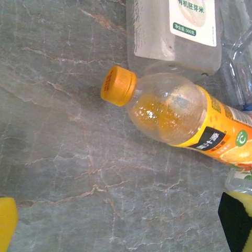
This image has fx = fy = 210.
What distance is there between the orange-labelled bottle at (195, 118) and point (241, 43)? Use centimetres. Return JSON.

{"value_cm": 14.5}

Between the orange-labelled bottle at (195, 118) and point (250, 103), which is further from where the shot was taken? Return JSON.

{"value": "point (250, 103)"}

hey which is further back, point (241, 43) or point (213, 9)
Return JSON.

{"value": "point (241, 43)"}

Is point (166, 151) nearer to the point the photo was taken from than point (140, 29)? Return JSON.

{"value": false}

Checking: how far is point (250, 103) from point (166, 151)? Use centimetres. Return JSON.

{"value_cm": 13.0}

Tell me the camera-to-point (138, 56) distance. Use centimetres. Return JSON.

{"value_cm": 19.0}

